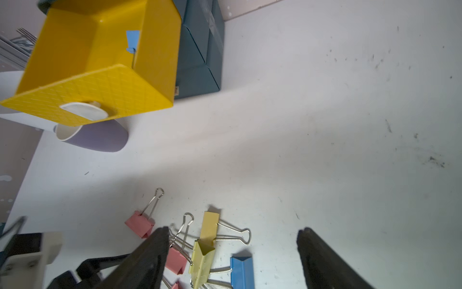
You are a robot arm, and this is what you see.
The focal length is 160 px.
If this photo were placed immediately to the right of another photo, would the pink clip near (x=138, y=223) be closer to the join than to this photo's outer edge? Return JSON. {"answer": "yes"}
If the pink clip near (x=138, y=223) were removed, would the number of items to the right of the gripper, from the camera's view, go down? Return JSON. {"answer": "no"}
